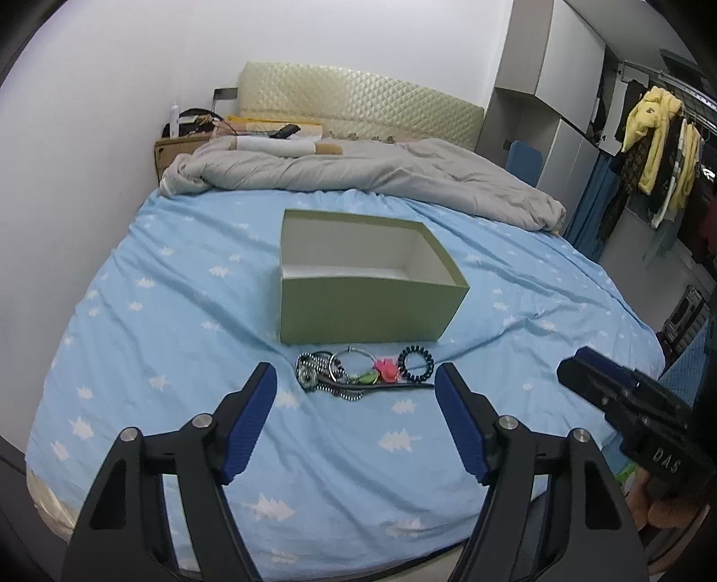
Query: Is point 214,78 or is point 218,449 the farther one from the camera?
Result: point 214,78
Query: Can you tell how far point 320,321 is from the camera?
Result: 32.9 cm
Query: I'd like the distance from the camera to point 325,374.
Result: 31.6 cm
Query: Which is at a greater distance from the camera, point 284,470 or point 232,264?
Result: point 232,264
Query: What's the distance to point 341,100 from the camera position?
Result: 144.6 cm
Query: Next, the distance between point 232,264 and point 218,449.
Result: 43.3 cm
